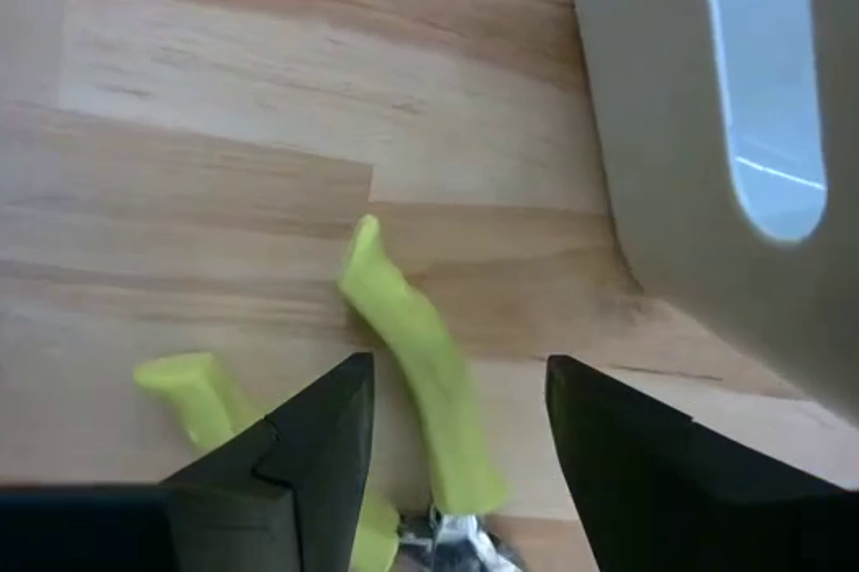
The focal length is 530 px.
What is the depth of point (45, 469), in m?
0.13
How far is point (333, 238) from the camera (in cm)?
12.7
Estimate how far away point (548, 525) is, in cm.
15.1
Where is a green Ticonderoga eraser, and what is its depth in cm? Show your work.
Position in the image: (468, 482)
Edge pixels: (358, 225), (486, 512)
Size in the image = √((486 − 358)² + (512 − 225)²) = 314 px
Physical size ≈ 7.8 cm
Depth = focal length × physical size / size in the image = 530 × 7.8 / 314 = 13.2 cm
